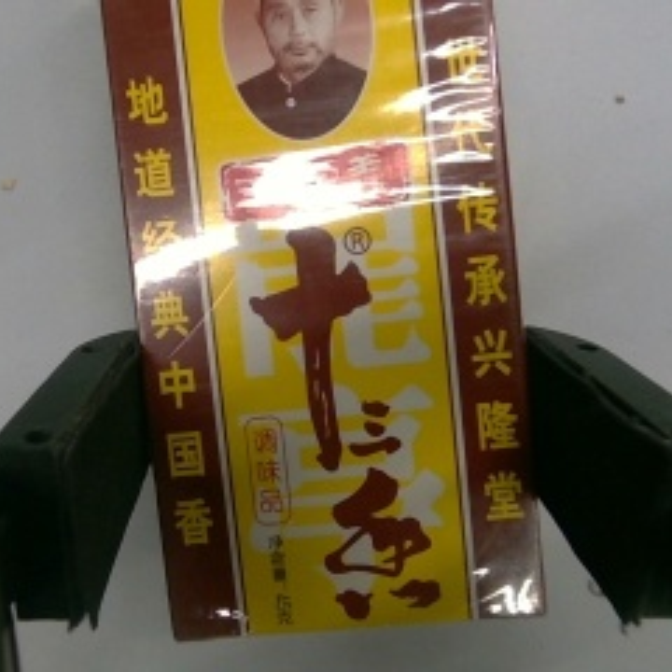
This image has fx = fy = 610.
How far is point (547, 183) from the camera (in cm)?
11.3
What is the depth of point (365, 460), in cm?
9.2
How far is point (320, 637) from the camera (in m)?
0.120
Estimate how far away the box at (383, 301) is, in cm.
8.8
